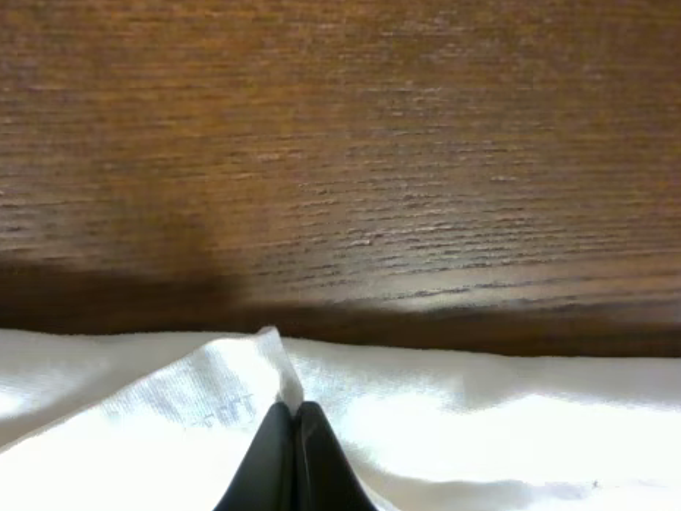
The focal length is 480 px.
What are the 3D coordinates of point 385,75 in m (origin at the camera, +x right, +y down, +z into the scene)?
(0.009, -0.036, 0.097)

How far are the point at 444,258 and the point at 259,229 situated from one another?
0.146 feet

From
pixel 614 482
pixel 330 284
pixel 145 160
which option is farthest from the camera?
pixel 614 482

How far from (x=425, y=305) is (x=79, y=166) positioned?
8.3cm

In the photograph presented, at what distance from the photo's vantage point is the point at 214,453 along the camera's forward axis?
10.4cm

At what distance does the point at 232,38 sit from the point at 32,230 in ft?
0.180

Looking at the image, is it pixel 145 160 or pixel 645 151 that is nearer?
pixel 145 160

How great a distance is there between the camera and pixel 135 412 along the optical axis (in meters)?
0.098

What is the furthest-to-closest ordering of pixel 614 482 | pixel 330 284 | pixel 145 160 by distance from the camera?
pixel 614 482, pixel 330 284, pixel 145 160

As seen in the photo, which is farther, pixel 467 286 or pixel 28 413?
pixel 467 286

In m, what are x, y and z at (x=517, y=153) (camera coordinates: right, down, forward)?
(0.039, -0.023, 0.110)

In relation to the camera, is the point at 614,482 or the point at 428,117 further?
the point at 614,482

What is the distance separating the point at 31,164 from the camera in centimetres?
8.6

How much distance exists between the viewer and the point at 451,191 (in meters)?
0.110

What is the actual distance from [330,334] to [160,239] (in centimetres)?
4.6

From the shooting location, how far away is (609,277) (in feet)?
0.427

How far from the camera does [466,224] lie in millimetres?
114

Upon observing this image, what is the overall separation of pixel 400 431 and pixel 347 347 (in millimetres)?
23

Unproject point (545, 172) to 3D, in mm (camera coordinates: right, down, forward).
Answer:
(47, -19, 113)

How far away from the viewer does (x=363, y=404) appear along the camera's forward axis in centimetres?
10.8

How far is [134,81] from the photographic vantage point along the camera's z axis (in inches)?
3.36

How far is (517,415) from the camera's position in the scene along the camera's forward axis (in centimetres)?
11.7

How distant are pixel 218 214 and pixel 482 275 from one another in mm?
66
